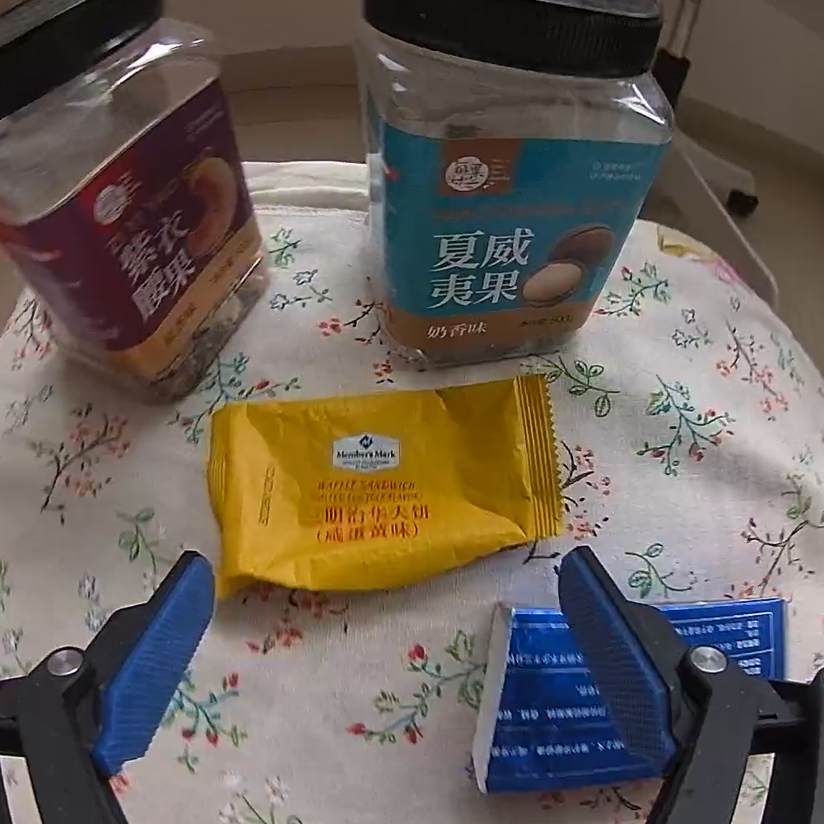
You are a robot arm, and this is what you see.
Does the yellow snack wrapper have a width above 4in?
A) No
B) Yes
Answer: A
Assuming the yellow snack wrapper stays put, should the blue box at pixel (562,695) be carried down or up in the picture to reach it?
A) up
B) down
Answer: A
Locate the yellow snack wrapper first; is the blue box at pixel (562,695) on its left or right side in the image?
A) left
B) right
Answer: B
